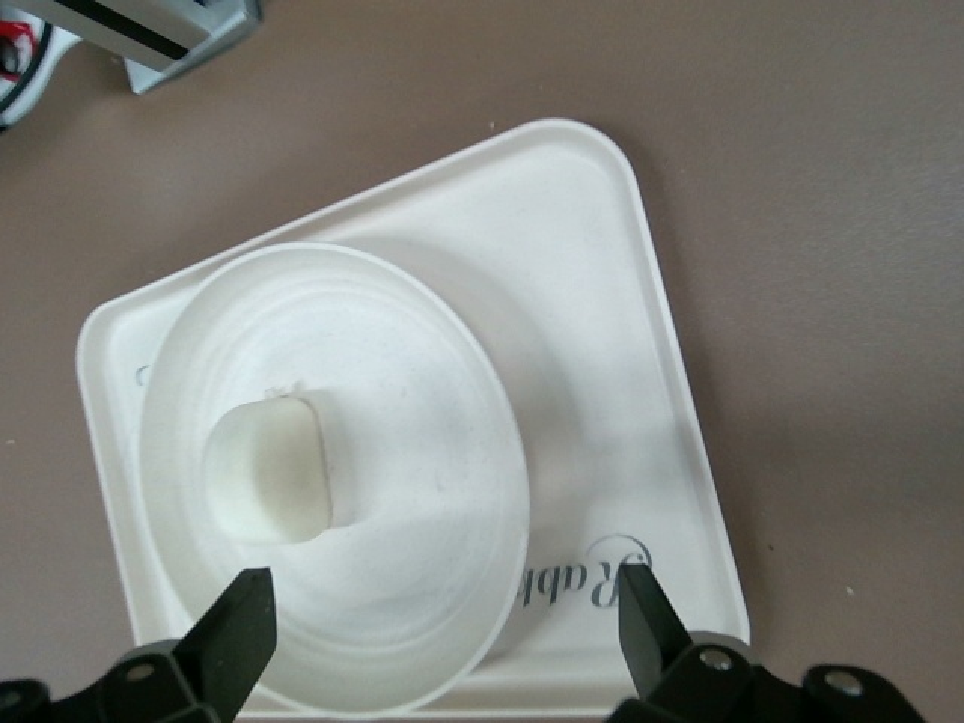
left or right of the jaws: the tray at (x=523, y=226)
right
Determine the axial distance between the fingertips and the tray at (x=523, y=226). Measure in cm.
approximately 7.7 cm
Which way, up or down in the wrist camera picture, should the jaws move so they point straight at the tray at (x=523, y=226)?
up
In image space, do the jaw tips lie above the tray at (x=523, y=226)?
no
